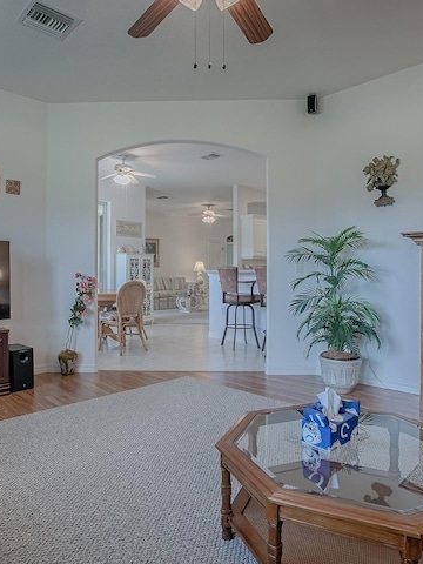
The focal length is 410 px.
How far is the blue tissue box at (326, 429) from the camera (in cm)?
176.2
